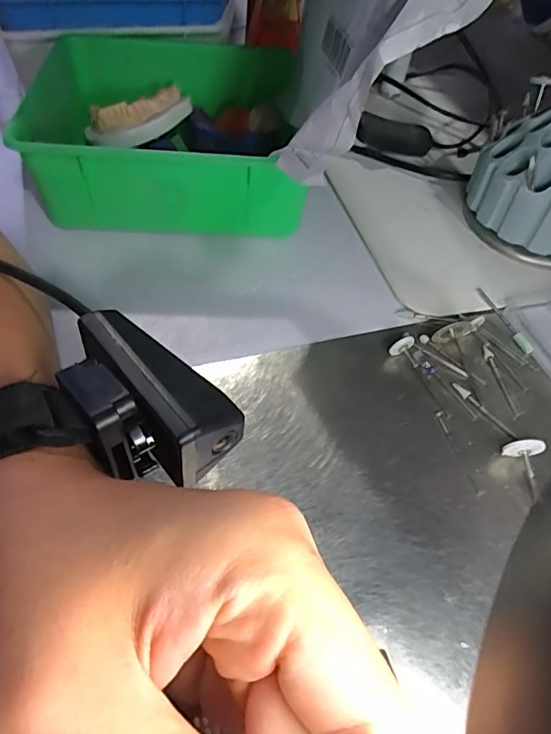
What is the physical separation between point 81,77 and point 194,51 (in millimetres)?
86

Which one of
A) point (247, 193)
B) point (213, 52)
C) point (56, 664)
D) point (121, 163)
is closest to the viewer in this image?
point (56, 664)

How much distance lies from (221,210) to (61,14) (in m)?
0.20

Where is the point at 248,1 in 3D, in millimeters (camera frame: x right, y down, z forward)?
(-24, -319, 451)

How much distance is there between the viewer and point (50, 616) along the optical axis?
0.334 ft

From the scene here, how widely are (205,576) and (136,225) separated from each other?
26.6cm

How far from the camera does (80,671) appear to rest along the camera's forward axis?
3.84 inches

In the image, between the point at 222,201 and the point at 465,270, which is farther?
the point at 465,270

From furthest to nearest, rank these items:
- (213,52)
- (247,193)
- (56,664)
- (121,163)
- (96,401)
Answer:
(213,52)
(247,193)
(121,163)
(96,401)
(56,664)

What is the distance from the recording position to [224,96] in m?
0.38

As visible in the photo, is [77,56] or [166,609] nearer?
[166,609]

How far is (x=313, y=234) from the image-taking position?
1.014 ft

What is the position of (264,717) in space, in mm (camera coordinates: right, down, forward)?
(-2, 72, 106)

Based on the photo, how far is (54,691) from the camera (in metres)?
0.09

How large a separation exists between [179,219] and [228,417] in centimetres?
18.5

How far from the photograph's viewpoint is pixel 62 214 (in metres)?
0.31

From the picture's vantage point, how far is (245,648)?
105mm

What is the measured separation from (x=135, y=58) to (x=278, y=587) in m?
0.40

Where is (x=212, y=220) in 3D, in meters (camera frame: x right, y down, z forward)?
(-0.040, -0.093, 0.326)

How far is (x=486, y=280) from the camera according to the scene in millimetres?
379

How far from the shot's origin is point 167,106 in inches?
13.97

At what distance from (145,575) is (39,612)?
22 millimetres

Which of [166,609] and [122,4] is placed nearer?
[166,609]
